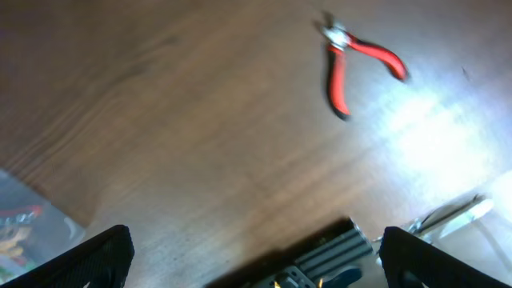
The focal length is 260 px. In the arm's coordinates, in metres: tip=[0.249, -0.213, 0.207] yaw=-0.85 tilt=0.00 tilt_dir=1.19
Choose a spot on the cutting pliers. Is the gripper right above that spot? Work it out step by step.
Cutting pliers: pixel (342, 39)
Going straight down, the gripper lands at: (255, 94)
Error right in the image ≈ 0.088 m
Error up in the image ≈ 0.059 m
Image right, in the arm's axes = (cos(yaw), sin(yaw)) = (cos(-0.85), sin(-0.85)) = (0.660, -0.751)
Image up, in the arm's axes = (-sin(yaw), cos(yaw)) = (0.751, 0.660)
Move = error right × image right + error up × image up = 0.088 × (0.660, -0.751) + 0.059 × (0.751, 0.660) = (0.102, -0.027) m
Target = tip + move = (0.249, -0.213) + (0.102, -0.027) = (0.351, -0.240) m
Distance to move = √(0.102² + (-0.027)²) = 0.106 m
Lined up (within 0.02 m)? 0.106 ≥ 0.02, so no
